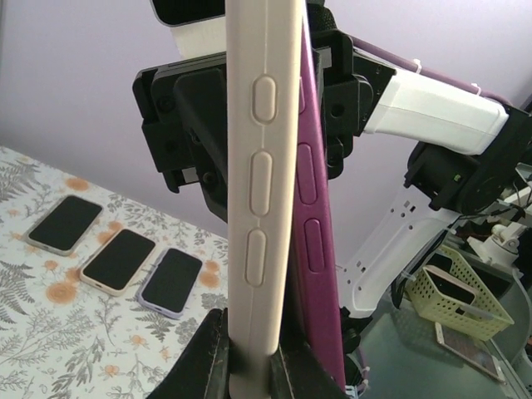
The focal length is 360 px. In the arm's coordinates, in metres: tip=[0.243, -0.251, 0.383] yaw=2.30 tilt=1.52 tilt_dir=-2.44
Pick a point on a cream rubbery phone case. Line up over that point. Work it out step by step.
Cream rubbery phone case: pixel (263, 21)
Going straight down, the gripper lands at: (249, 328)
Gap right in the picture ≈ -0.025 m (as if seen from straight overhead; perspective puts the point's pixel right of the landing spot)
Gap up in the picture ≈ -0.008 m (as if seen from straight overhead; perspective puts the point's pixel above the landing spot)
Picture right, in the arm's axes = (cos(yaw), sin(yaw)) = (cos(2.30), sin(2.30)) = (-0.666, 0.746)
Picture up, in the arm's axes = (-sin(yaw), cos(yaw)) = (-0.746, -0.666)
Move = gap right · picture right + gap up · picture up = -0.025 · (-0.666, 0.746) + (-0.008) · (-0.746, -0.666) = (0.023, -0.013) m
Goal = tip + move = (0.243, -0.251) + (0.023, -0.013) = (0.266, -0.264) m
Length of the move = √(0.023² + (-0.013)²) = 0.026 m
Lined up before the move (within 0.02 m)? 0.026 ≥ 0.02, so no
